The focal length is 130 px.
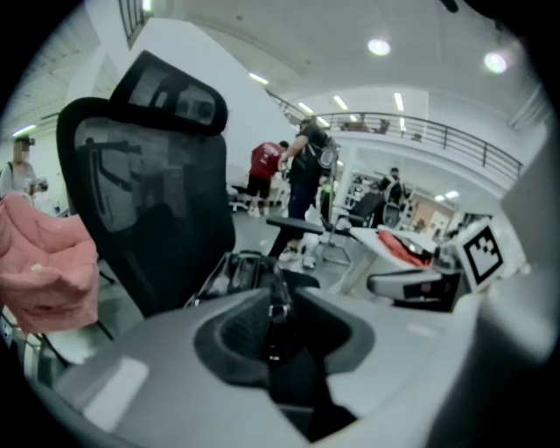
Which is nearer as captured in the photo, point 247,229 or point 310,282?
point 310,282

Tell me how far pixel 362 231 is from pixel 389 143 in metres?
4.216

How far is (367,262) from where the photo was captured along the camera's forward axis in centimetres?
52.9

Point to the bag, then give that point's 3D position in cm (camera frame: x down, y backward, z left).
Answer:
[241, 271], at (16.8, -44.1, 13.8)

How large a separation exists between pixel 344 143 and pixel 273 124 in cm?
262.4

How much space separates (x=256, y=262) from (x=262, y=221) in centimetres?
183.6

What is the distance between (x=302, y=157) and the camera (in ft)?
3.517

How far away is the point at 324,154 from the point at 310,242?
126.8 centimetres

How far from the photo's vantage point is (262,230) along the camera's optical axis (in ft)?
6.641

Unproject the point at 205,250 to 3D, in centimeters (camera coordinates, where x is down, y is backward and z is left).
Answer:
(8.8, -40.1, 25.3)

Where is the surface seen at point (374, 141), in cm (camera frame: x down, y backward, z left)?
(-248.7, -306.6, -280.6)

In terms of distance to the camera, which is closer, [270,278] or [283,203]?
[270,278]

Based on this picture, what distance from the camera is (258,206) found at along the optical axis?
2.645 metres

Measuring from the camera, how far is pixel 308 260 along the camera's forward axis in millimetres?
1432

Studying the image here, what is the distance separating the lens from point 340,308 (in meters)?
0.060

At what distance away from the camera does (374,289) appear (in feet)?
0.447

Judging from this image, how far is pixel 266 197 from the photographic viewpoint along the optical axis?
8.138 feet

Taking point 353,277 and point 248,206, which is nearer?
point 353,277
